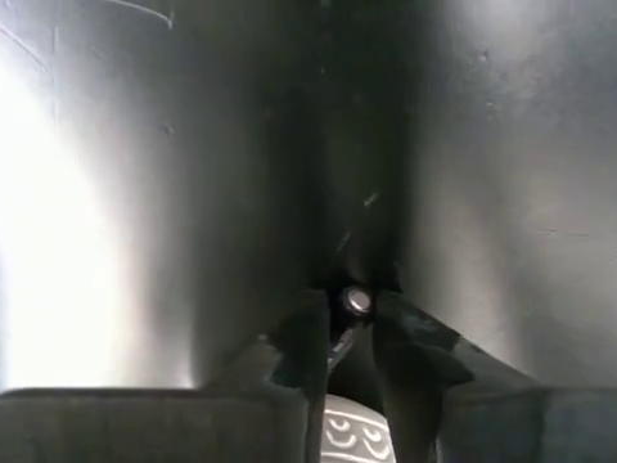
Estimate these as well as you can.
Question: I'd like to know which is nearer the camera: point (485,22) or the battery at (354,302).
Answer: Of point (485,22) and the battery at (354,302), the one in front from the camera's view is point (485,22).

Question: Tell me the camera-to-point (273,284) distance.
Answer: Relative to the camera, point (273,284) sits at a depth of 104 millimeters.

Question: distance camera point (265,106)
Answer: Seen from the camera, point (265,106) lies at a depth of 80 millimeters.

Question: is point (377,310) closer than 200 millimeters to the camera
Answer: Yes

